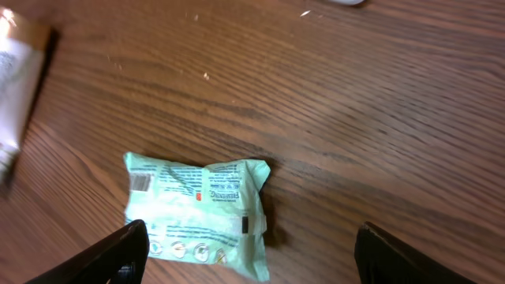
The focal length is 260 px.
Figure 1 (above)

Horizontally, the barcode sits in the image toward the left.
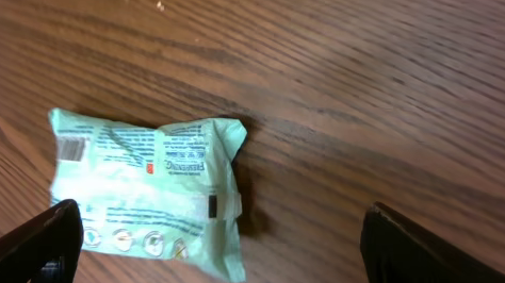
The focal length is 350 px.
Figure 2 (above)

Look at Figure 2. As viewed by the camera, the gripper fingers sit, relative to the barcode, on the right.
